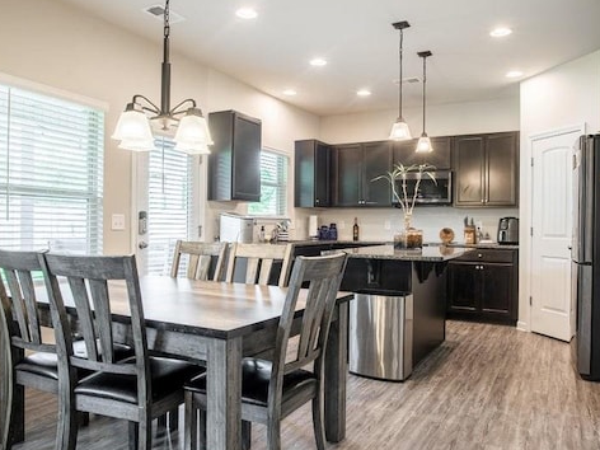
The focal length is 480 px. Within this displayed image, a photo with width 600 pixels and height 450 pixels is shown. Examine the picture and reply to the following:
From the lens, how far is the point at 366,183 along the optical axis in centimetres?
658

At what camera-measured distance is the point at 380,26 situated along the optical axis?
152 inches

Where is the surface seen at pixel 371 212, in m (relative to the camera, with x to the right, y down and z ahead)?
(1.04, -0.17, 6.89)

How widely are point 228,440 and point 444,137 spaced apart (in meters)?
5.19

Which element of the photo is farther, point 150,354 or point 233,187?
point 233,187

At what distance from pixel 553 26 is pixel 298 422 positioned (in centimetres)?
357

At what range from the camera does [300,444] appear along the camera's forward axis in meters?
2.42

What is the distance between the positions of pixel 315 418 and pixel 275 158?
14.5ft

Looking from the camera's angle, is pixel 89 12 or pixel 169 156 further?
pixel 169 156

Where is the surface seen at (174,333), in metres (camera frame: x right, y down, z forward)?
(-0.46, 0.40, 1.76)

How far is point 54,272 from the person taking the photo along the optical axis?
185 centimetres

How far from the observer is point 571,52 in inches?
171

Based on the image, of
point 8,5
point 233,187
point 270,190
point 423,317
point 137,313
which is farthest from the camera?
point 270,190

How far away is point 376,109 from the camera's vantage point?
265 inches

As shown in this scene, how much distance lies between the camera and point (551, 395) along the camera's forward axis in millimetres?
3097

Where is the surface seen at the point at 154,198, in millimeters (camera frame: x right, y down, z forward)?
(-1310, -234, 4307)

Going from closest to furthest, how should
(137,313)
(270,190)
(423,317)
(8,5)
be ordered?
1. (137,313)
2. (8,5)
3. (423,317)
4. (270,190)

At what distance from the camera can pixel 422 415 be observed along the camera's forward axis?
2.79m

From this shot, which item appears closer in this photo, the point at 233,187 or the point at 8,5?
the point at 8,5

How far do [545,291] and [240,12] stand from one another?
3.91 m

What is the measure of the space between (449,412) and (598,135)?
2176 millimetres

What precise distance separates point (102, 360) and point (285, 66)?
3756mm

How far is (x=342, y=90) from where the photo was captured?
5.75 meters
